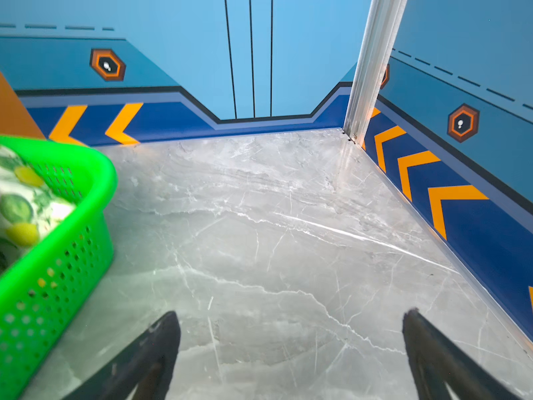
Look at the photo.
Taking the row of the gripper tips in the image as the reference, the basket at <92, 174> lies above it.
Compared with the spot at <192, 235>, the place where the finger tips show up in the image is lower.
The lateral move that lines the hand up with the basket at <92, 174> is 17.6 centimeters left.
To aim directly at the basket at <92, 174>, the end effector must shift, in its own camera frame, up.
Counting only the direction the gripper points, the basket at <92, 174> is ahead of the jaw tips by 12.8 centimeters.
